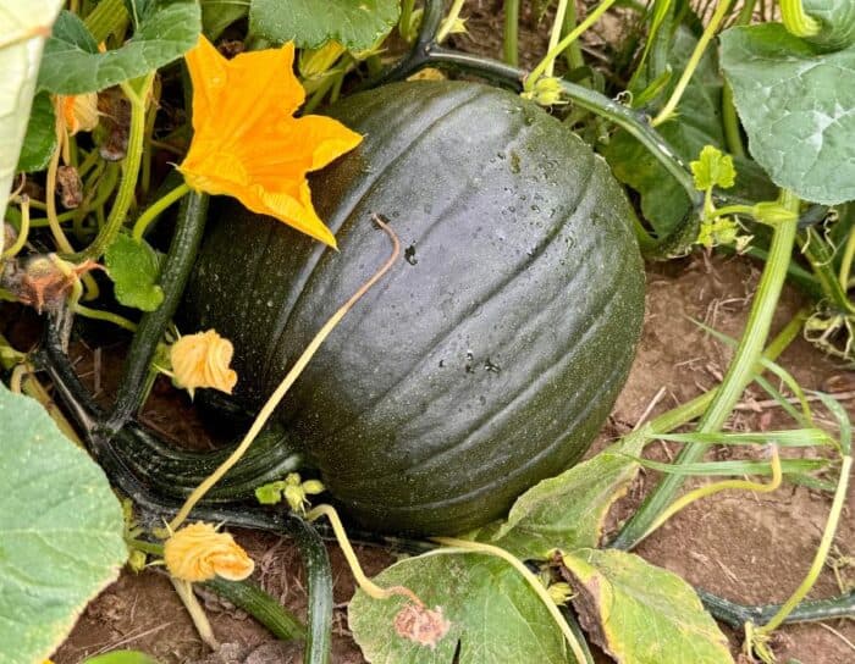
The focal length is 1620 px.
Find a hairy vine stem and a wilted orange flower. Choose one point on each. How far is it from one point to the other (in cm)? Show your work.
Hairy vine stem: at (731, 380), depth ~ 115.4 cm
Wilted orange flower: at (259, 134), depth ~ 98.5 cm
Difference in the image plane ~ 35.4 cm
Depth difference = 115.4 - 98.5 = 16.9 cm
Total distance = sqrt(difference in the image plane**2 + depth difference**2) = sqrt(35.4**2 + 16.9**2) = 39.2 cm
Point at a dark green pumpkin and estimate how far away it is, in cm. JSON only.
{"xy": [442, 313], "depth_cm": 101.4}
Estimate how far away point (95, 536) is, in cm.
81.0
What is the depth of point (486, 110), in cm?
106.2
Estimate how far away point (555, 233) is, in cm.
104.2
